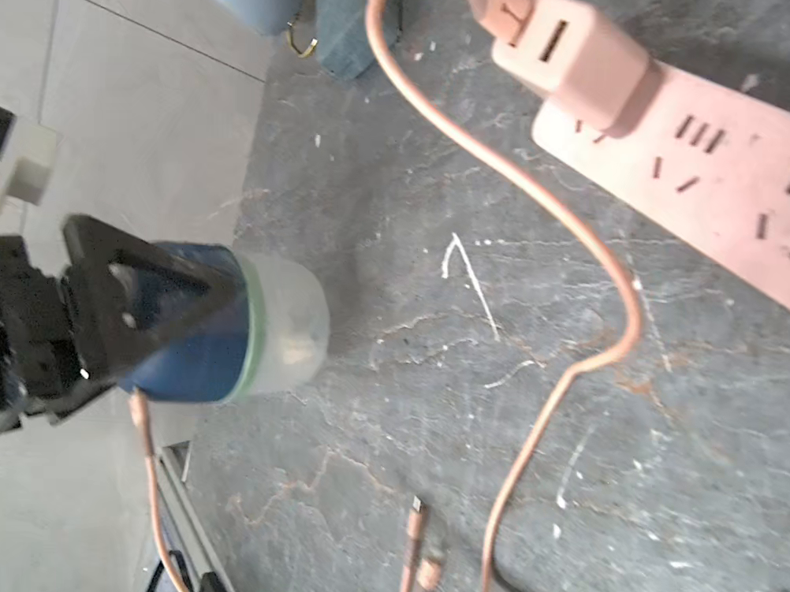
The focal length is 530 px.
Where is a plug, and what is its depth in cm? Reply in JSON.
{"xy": [572, 55], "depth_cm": 16.6}
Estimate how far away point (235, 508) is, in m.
0.489
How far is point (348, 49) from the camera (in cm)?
36.8
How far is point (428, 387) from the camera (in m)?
0.309
